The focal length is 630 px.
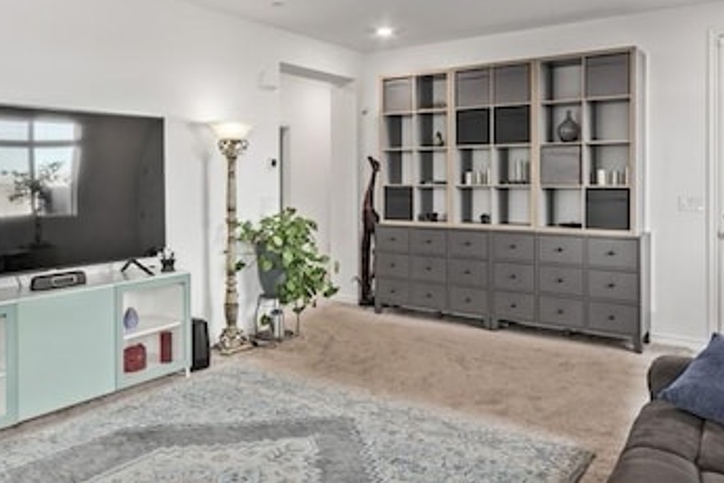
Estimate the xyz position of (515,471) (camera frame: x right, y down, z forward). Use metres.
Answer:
(0.65, 0.98, 2.91)

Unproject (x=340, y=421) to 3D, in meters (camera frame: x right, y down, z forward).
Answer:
(-0.13, 0.93, 3.43)

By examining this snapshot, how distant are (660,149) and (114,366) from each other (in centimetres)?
430

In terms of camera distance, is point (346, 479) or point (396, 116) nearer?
point (346, 479)

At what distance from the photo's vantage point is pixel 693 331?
517 centimetres

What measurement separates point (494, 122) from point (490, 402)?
2671mm

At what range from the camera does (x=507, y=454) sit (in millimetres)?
3079

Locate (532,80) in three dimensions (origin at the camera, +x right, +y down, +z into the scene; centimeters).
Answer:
(140, -135, 531)

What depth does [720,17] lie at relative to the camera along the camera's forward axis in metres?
4.78

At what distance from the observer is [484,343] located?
508 centimetres

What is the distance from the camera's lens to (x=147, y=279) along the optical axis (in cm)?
388

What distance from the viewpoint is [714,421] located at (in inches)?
92.3

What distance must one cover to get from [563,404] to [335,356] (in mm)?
1599

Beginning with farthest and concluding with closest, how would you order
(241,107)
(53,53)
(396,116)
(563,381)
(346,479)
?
(396,116)
(241,107)
(563,381)
(53,53)
(346,479)

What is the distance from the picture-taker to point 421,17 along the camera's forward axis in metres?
5.04

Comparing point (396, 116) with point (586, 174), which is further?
point (396, 116)

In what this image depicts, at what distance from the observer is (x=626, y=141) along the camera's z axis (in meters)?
5.13

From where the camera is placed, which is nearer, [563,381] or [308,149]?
[563,381]

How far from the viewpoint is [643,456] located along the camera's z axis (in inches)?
82.0

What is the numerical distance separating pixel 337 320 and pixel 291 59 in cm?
239

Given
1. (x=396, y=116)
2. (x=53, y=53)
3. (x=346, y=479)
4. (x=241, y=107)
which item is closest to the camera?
(x=346, y=479)

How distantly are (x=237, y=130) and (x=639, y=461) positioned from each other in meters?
3.32

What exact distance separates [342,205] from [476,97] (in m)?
1.83
